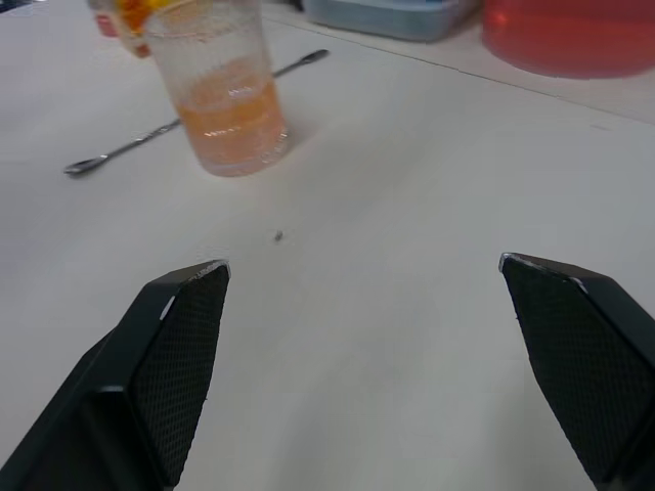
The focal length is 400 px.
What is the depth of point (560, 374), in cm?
7.8
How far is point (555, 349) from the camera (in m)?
0.080
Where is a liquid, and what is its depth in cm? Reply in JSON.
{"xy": [230, 115], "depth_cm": 24.6}
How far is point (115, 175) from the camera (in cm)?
29.5
